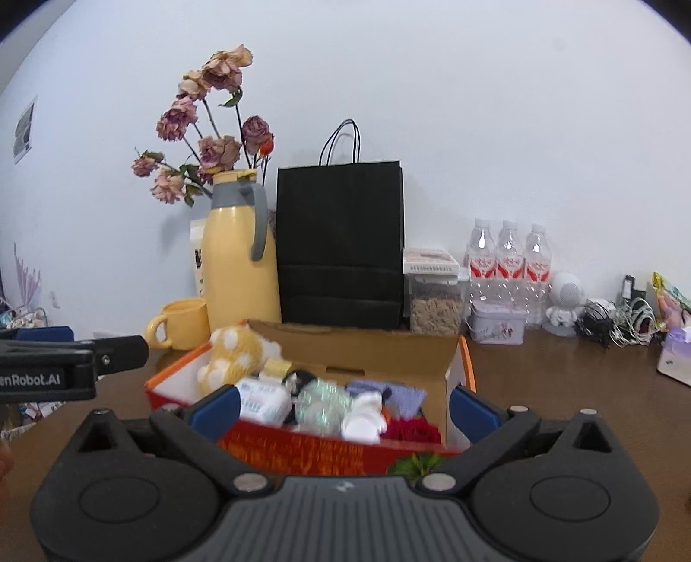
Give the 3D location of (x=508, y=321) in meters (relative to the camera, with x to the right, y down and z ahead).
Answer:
(0.301, 0.017, 0.544)

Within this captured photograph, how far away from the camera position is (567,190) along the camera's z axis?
1.809 feet

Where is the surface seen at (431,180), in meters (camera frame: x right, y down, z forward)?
(0.180, -0.279, 0.628)

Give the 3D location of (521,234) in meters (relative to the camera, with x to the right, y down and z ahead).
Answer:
(0.379, -0.168, 0.611)

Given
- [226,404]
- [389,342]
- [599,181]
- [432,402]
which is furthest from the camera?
[599,181]

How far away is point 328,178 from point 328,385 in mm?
433

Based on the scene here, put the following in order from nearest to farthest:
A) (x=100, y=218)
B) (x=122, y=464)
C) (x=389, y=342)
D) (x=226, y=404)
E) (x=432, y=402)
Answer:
(x=122, y=464)
(x=226, y=404)
(x=432, y=402)
(x=389, y=342)
(x=100, y=218)

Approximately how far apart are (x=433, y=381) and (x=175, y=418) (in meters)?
0.405

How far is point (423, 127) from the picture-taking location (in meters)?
0.595

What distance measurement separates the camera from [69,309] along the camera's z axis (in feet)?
3.575

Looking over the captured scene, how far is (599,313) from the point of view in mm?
537

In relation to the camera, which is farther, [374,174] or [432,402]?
[374,174]

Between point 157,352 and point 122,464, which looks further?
point 157,352

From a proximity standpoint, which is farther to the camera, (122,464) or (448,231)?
(448,231)

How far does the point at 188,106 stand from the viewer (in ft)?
1.457

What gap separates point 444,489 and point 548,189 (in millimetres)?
728

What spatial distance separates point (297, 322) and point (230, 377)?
0.328 m

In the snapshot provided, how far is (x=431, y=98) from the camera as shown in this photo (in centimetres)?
56.7

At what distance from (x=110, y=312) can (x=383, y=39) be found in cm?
126.3

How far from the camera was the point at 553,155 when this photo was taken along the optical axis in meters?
0.537

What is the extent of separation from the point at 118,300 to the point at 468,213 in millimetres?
1156

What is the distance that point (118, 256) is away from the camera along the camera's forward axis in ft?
2.966

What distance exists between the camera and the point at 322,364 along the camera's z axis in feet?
1.580
